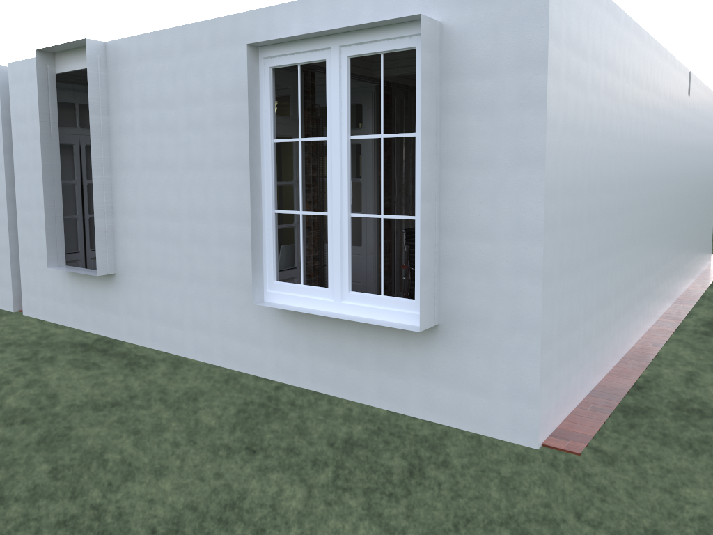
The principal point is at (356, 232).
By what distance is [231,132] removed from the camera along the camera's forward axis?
17.0 feet

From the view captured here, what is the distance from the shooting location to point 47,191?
6669 mm

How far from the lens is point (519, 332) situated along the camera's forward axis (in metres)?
3.85

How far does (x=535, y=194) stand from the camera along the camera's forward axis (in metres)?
3.71

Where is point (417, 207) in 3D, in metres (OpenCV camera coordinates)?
(0.40, -0.17, 4.05)

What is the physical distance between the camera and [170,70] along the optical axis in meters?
5.57

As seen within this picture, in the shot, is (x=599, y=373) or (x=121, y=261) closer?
(x=599, y=373)

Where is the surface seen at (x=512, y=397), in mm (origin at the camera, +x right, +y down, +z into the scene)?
(988, 1043, 3913)

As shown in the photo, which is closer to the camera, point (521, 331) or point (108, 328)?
point (521, 331)

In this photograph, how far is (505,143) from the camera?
380 cm

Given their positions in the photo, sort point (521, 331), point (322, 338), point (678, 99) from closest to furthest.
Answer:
point (521, 331) < point (322, 338) < point (678, 99)

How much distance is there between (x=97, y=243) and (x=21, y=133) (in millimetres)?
2121

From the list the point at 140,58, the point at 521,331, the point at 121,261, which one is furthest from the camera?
the point at 121,261

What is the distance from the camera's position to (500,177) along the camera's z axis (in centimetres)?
383

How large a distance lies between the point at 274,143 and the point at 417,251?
158 cm

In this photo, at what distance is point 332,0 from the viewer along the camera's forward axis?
446 centimetres

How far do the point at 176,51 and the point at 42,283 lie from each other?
3487mm

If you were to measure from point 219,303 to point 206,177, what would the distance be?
1.11 metres

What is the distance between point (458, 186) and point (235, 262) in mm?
2196

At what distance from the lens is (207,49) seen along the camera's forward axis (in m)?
5.26

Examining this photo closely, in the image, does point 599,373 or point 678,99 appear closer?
point 599,373

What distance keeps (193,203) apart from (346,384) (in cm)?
216

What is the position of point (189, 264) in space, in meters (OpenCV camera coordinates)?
(-1.53, 0.29, 5.64)
